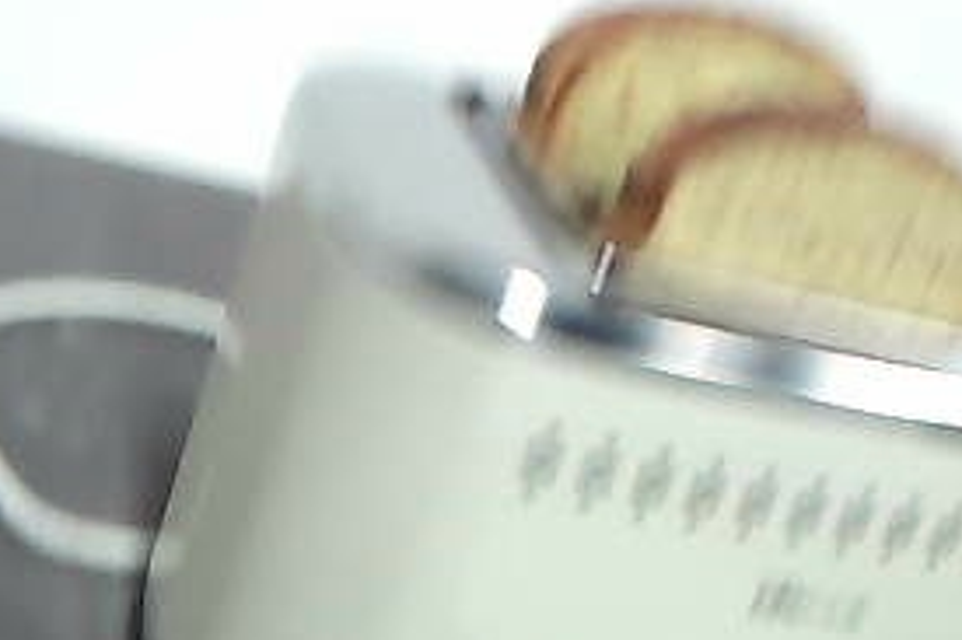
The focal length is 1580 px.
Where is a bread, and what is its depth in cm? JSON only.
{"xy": [624, 75], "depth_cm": 39.8}
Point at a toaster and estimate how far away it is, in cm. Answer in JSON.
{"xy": [827, 557], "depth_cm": 37.5}
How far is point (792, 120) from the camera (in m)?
0.41
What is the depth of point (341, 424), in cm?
35.2
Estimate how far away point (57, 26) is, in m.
0.77
